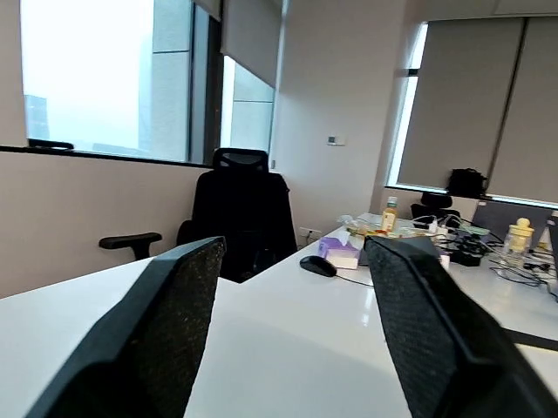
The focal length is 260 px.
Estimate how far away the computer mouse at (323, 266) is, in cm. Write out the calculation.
Real size ≈ 9.5 cm
Edge pixels: (301, 259), (336, 271)
Size in the image = √((336 − 301)² + (271 − 259)²) = 37 px
Distance from the camera = focal length × real size ÷ size in the image = 260 × 9.5 ÷ 37 = 66.8 cm
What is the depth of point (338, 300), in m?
0.557
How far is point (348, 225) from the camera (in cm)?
121.0
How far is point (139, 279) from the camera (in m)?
0.066
